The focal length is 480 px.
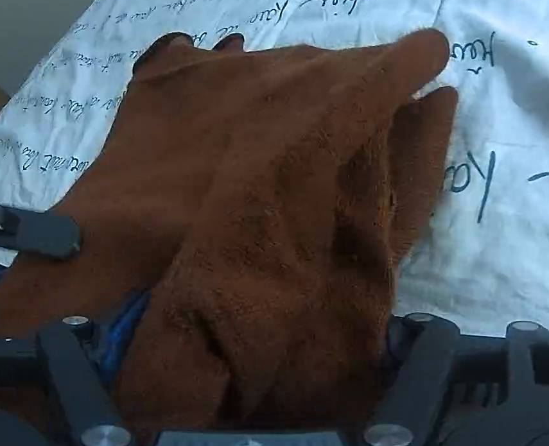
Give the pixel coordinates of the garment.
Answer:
(287, 165)

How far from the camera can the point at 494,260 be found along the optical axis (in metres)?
0.13

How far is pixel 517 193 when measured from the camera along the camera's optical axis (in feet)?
0.46

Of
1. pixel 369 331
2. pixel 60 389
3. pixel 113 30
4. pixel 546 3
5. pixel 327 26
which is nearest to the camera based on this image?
pixel 60 389

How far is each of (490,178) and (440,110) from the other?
0.092ft

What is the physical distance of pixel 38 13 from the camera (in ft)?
3.42

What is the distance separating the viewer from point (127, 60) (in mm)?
434

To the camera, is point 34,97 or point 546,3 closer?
point 546,3

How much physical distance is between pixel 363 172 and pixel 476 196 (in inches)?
1.78

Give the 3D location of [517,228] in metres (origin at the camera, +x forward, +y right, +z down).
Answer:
(0.133, 0.074, 0.003)

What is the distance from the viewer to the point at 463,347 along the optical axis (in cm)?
8.7

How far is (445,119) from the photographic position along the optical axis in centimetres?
14.7

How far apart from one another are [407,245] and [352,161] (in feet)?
0.10

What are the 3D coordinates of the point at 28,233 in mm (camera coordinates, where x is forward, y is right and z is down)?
(164, -92, 5)

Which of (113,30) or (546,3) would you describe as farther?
(113,30)

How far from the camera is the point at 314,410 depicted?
119mm

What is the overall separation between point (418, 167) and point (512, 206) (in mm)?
33

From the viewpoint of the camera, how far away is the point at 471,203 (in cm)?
14.7
